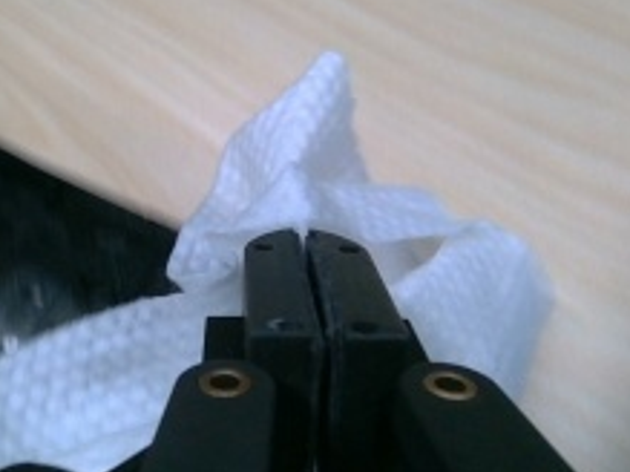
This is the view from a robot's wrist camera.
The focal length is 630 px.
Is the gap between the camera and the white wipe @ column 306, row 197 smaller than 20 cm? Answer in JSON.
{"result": true}
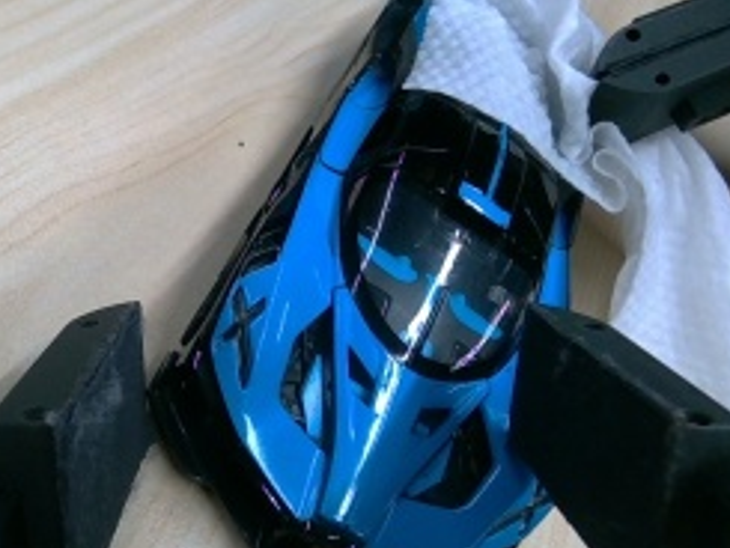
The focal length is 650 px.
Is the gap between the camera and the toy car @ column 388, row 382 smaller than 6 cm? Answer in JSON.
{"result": false}
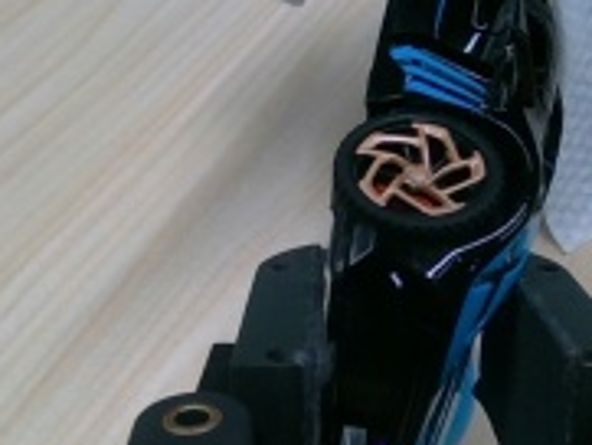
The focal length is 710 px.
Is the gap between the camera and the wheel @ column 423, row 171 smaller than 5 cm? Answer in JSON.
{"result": false}
